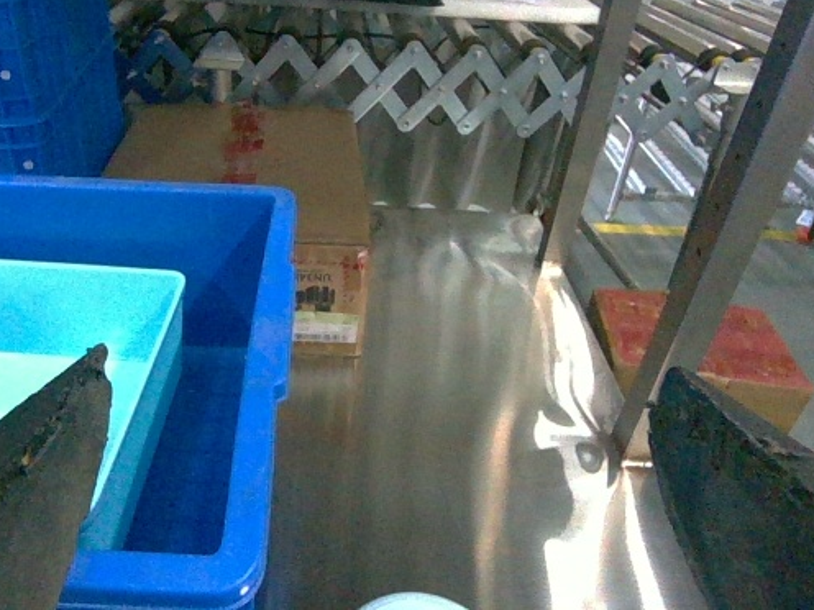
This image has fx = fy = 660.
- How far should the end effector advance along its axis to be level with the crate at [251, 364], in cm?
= 21.4
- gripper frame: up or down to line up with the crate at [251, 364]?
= down
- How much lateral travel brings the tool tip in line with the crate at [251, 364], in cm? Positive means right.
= -5.3
